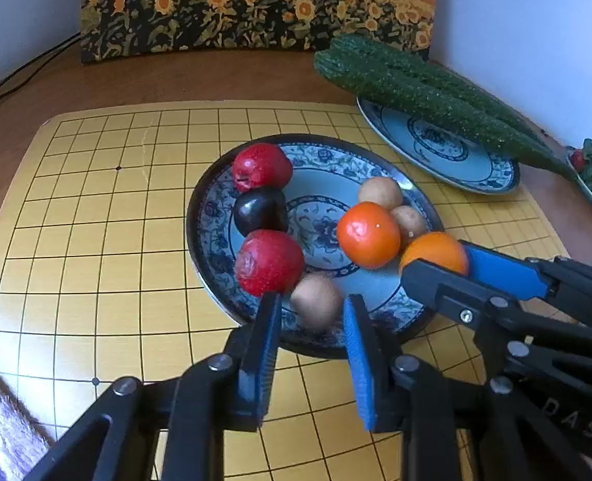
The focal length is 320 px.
- What's the depth to the spot at (180, 366), in m? Roughly is fine. Tell me briefly.
- Roughly 0.13m from the viewpoint.
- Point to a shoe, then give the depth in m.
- This image doesn't seem to have a shoe in it.
- Where in the image do you see a brown longan, and how far from the camera (in m)?
- (315, 299), 0.13m
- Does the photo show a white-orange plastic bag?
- no
- depth from camera for the spot at (447, 212)
In m, please. Roughly is fine. Tell me briefly.
- 0.21m, roughly.
- Point to a red plum, then give the depth in m.
- (269, 261), 0.13m
